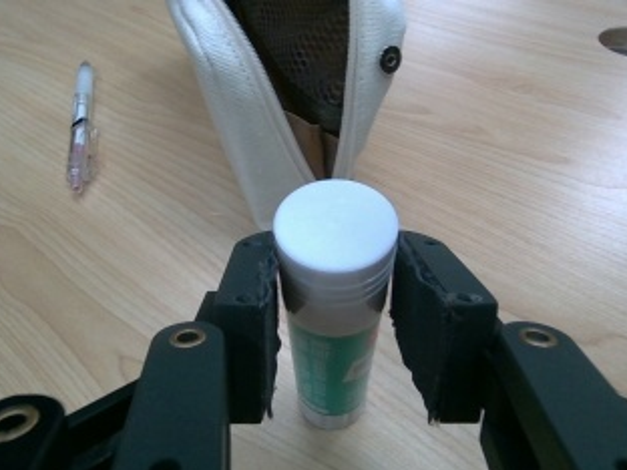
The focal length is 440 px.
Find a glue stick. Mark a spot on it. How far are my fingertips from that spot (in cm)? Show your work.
Where the fingertips would meet: at (334, 274), depth ≈ 11.2 cm
Glue stick: at (336, 302), depth ≈ 8.0 cm
Forward = object depth - fingertip depth = 8.0 - 11.2 = -3.2 cm
Right of the fingertips ≈ -0.2 cm
Down from the fingertips ≈ 0.3 cm
Total distance = sqrt(forward^2 + right^2 + down^2) = sqrt((-3.2)^2 + (-0.2)^2 + 0.3^2) = 3.2 cm
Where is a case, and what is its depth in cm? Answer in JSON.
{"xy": [278, 111], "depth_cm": 16.1}
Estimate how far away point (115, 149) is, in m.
0.27
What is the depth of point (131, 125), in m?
0.28
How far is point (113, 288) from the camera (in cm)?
19.9
